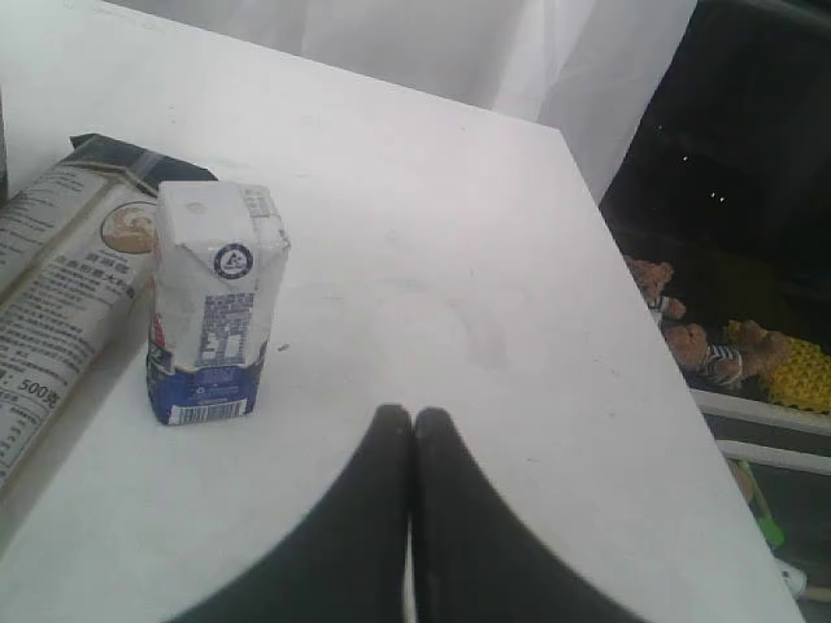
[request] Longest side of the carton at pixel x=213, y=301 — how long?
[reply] Somewhere around 0.109 m.
